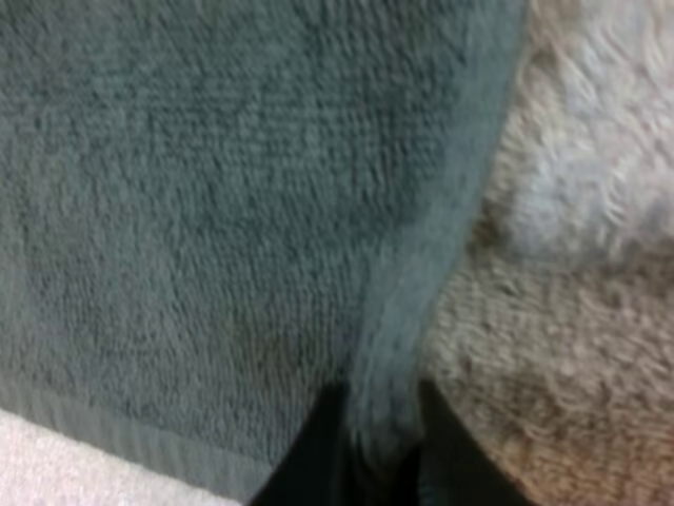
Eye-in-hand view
Measure the surface at (x=482, y=242) to the surface at (x=609, y=336), straight line.
23 mm.

how far is it the surface at (x=523, y=241) to the surface at (x=56, y=45)
93 mm.

How far away from the viewer does the surface at (x=43, y=79) sit?
127 mm.

Quick check: how far is the surface at (x=43, y=79) from the surface at (x=558, y=381)?
111 mm.

Which one's nearer, the surface at (x=56, y=45) or the surface at (x=523, y=241)?
The surface at (x=523, y=241).

